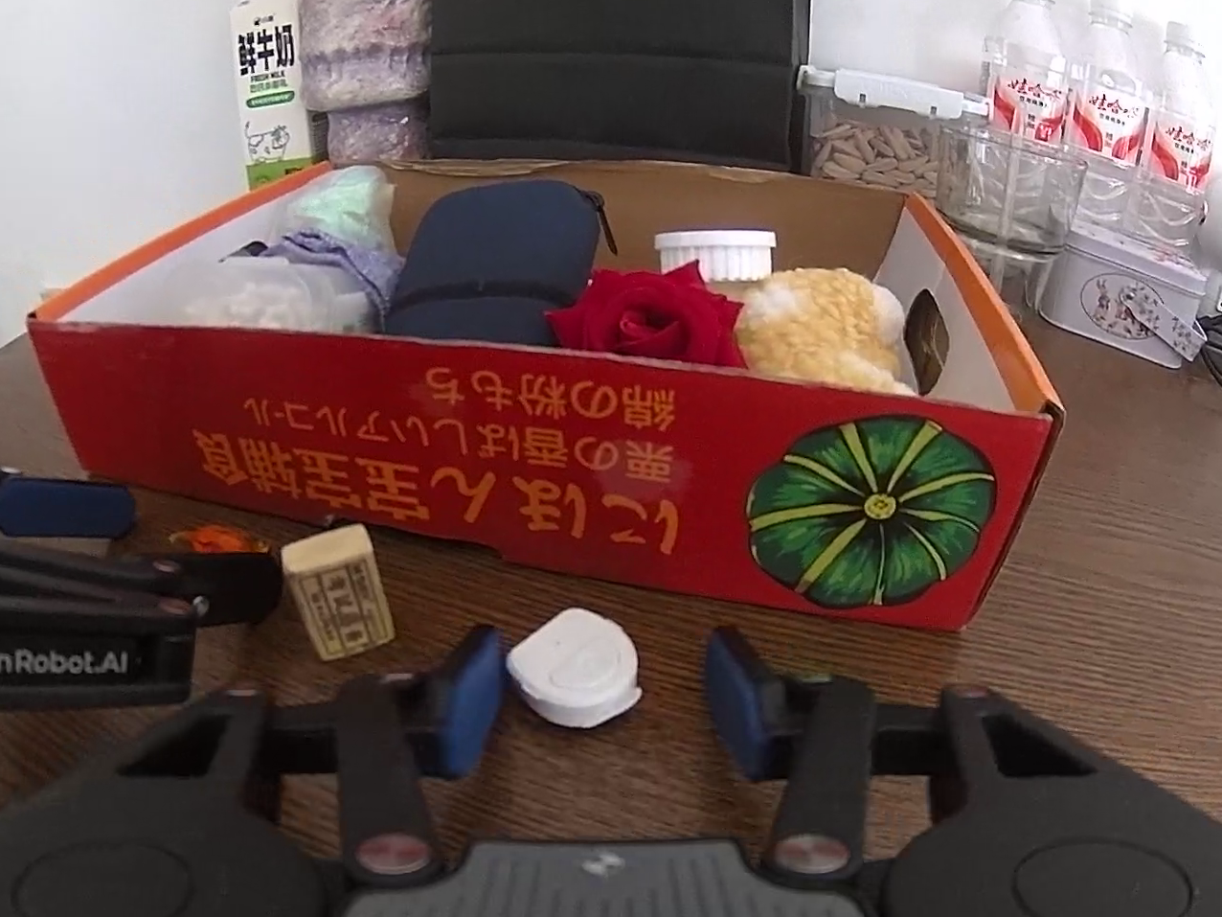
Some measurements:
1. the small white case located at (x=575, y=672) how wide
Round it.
0.03 metres
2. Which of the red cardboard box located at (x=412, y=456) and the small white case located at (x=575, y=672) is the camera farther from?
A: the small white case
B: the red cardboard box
B
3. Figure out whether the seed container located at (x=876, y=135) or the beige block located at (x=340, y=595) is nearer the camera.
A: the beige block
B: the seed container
A
